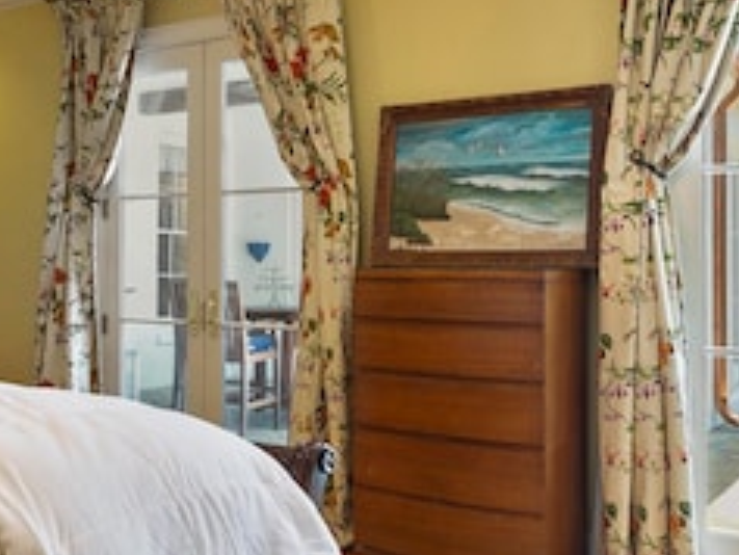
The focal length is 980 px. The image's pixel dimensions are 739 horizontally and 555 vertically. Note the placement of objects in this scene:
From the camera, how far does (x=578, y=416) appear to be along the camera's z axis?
11.8ft

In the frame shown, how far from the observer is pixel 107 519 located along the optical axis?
1.31 metres

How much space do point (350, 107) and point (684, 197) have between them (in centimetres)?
136

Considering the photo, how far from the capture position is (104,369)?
4909mm

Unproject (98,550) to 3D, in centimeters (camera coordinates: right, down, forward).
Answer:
(-36, 36, 126)

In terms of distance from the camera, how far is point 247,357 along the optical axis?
14.8 ft

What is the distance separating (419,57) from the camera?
401 centimetres

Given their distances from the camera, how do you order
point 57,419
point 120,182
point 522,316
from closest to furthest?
point 57,419
point 522,316
point 120,182

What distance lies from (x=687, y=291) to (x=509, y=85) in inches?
39.1

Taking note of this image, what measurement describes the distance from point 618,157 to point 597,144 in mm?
132

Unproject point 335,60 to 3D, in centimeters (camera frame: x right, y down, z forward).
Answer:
(-16, -89, 406)

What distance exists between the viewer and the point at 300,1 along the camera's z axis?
413 cm

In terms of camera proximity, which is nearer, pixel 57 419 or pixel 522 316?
pixel 57 419

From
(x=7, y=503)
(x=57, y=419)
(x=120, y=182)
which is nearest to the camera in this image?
(x=7, y=503)

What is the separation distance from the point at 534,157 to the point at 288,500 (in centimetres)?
233

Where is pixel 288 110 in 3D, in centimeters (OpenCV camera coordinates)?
(-36, -71, 416)

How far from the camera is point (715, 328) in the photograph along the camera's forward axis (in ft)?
11.8

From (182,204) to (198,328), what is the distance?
0.61 meters

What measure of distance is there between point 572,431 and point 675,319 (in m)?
0.52

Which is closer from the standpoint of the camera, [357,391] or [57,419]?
[57,419]

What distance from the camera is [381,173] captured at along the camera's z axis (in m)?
4.04

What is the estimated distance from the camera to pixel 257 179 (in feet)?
14.7

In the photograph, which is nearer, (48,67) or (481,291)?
(481,291)
